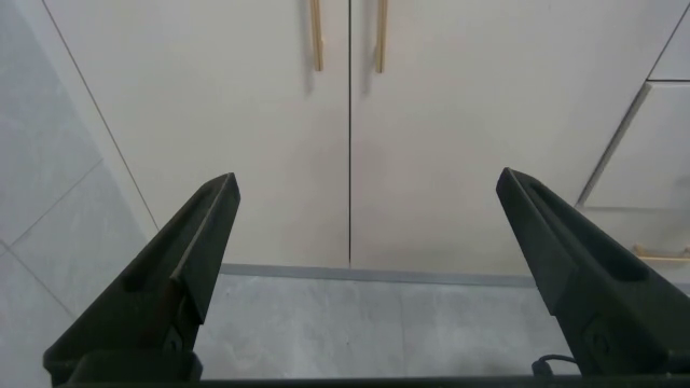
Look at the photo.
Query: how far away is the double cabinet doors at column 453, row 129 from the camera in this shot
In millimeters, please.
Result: 515
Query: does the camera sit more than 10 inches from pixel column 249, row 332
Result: yes
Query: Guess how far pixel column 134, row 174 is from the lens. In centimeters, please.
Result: 58.5
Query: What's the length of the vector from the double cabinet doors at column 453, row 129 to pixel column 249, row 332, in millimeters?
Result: 581
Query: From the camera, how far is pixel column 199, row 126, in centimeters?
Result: 52.4
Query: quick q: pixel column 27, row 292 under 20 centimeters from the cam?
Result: no
